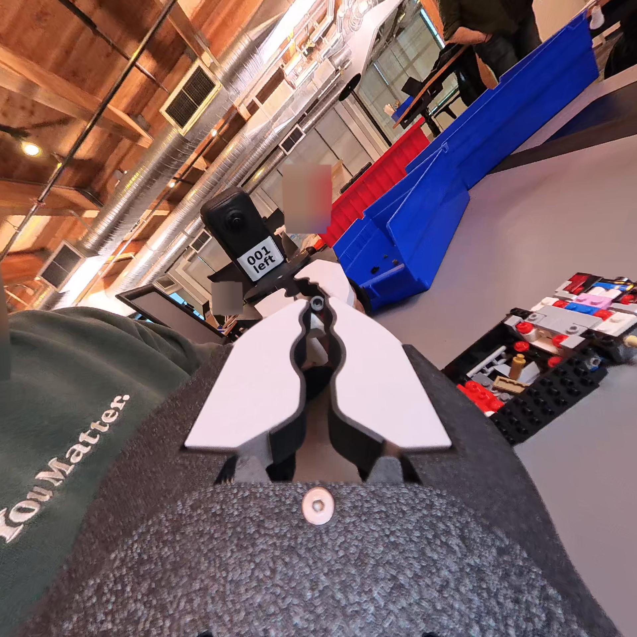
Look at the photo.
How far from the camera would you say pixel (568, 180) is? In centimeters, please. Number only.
29.8
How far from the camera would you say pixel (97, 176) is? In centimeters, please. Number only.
366.0
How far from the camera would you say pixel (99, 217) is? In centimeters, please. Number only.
343.2
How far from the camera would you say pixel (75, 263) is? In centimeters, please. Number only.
353.7
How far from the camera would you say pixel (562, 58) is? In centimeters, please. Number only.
44.6
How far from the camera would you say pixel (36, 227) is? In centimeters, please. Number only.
338.6
